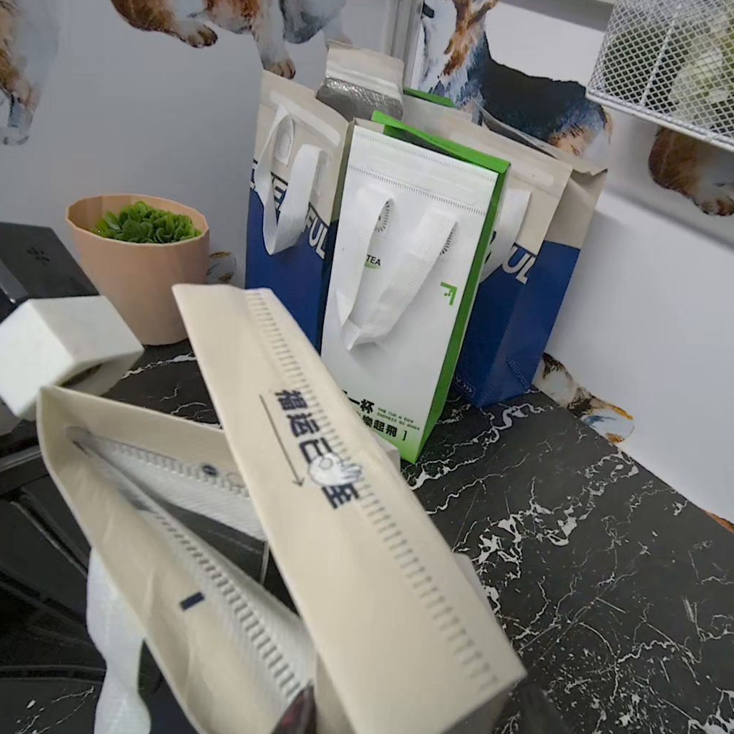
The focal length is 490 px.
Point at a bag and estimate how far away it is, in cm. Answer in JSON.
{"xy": [422, 188], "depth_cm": 38.5}
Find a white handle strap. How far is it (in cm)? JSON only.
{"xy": [514, 230], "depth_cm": 52.3}
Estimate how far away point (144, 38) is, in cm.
52.8
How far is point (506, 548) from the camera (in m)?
0.464
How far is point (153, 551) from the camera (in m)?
0.116
